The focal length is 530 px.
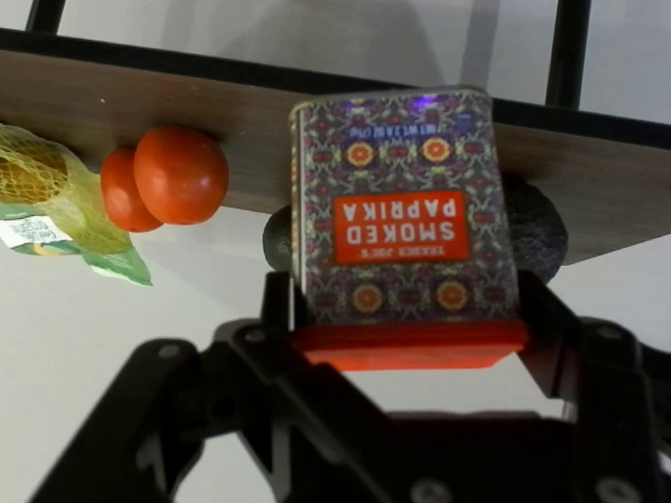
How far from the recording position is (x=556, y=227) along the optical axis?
0.929ft

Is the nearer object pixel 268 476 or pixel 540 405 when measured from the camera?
pixel 268 476

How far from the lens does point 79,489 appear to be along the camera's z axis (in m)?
0.08

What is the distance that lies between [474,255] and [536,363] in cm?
3.5

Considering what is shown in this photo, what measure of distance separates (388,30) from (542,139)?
0.47m

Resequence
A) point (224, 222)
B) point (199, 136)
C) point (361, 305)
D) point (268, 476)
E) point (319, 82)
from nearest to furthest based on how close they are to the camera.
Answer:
point (268, 476) < point (361, 305) < point (319, 82) < point (199, 136) < point (224, 222)

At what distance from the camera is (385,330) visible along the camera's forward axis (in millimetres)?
137

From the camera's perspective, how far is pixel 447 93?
0.16 m

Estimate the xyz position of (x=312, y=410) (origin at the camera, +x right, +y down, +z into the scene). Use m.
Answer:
(-0.004, 0.027, 0.089)

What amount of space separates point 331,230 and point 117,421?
3.03 inches

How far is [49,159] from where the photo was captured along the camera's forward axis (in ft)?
1.29

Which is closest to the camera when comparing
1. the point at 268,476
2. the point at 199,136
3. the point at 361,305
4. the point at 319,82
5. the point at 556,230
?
the point at 268,476

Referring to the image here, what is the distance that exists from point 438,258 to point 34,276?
657 mm

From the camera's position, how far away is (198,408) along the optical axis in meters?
0.11

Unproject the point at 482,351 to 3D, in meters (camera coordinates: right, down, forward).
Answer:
(0.039, 0.027, 0.143)

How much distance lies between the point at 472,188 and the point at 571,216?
23.6 centimetres

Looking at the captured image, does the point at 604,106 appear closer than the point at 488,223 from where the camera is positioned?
No

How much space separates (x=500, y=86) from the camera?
0.65 meters

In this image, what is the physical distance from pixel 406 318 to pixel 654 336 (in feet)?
2.02

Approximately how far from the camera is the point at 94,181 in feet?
1.38

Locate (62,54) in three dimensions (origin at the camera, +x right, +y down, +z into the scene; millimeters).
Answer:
(-132, -95, 247)

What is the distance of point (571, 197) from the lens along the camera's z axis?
1.038ft

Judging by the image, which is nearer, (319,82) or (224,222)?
(319,82)
